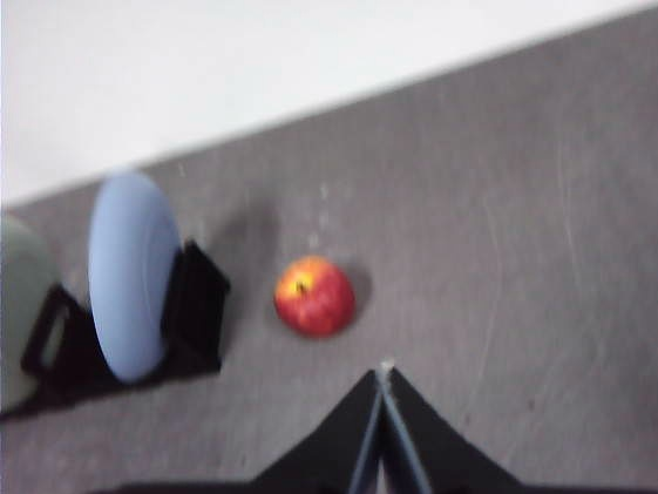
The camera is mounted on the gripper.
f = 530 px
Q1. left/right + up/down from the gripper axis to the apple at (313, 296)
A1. Move 0.064 metres left and 0.115 metres down.

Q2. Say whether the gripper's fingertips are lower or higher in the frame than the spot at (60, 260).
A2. In the frame, the gripper's fingertips appear lower than the spot at (60, 260).

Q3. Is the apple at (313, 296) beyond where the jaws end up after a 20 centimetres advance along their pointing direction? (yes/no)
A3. yes

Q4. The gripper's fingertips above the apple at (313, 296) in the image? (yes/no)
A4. No.

